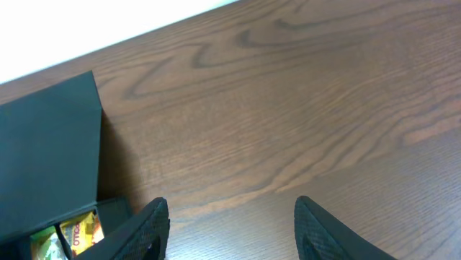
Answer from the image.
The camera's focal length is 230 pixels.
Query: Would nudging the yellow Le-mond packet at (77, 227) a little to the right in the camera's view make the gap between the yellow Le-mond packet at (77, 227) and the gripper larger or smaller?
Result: smaller
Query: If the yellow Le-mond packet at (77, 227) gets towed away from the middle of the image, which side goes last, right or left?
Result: right
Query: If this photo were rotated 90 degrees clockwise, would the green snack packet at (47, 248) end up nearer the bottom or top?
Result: top
